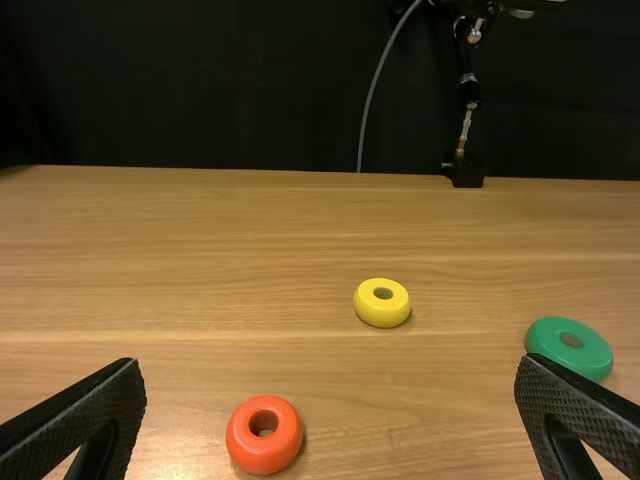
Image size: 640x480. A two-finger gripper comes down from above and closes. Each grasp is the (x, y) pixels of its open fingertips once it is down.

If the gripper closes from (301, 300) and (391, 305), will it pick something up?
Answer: No

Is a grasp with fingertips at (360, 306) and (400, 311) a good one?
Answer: No

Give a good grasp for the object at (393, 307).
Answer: [[340, 301], [421, 317]]

